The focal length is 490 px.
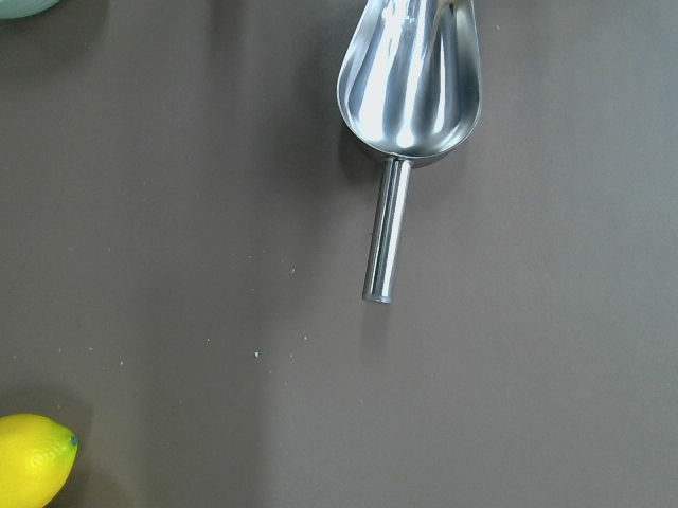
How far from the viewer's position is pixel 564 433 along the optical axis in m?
0.36

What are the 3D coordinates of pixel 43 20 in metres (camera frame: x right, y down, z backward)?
(-0.224, -0.175, -0.368)

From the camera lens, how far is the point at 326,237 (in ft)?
1.20

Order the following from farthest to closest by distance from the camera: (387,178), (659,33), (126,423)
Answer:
(659,33), (126,423), (387,178)

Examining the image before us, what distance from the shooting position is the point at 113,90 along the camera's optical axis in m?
0.37

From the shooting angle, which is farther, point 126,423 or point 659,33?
point 659,33

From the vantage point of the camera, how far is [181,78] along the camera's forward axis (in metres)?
0.37

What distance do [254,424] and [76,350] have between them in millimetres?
140

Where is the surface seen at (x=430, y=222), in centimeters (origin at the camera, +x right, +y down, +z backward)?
(6.8, -2.2, -36.7)

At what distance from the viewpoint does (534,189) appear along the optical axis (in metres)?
0.37

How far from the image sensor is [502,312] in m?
0.36

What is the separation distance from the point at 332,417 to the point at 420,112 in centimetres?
22.9

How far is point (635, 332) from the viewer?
367 mm

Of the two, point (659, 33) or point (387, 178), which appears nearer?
point (387, 178)

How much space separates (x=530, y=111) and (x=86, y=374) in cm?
38.3

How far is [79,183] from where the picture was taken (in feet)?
1.19

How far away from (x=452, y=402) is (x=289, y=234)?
0.568ft

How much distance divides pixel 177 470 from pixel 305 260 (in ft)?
0.58

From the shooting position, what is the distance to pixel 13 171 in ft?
1.19

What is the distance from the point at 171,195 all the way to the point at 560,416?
0.33 m

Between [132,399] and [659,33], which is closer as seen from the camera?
[132,399]

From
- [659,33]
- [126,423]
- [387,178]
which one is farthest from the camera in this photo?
[659,33]

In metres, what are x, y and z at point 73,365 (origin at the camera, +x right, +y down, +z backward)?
(-0.194, 0.082, -0.356)
